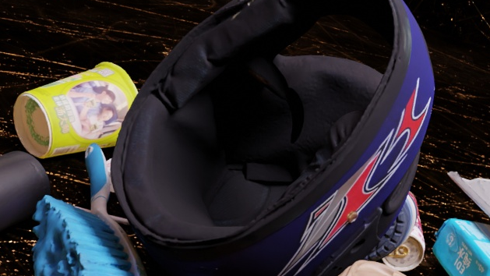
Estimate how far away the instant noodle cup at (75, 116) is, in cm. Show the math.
Endpoints: (18, 137), (137, 91)
Actual span ≈ 15.7 cm
Span in pixels = √((137 - 18)² + (137 - 91)²) = 128 px
Focal length ≈ 710 px
Distance = focal length × actual span / span in pixels = 710 × 15.7 / 128 = 87.1 cm
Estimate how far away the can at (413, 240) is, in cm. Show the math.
Endpoints: (413, 193), (384, 264)
Actual span ≈ 9.3 cm
Span in pixels = √((413 - 384)² + (264 - 193)²) = 77 px
Distance = focal length × actual span / span in pixels = 710 × 9.3 / 77 = 85.8 cm
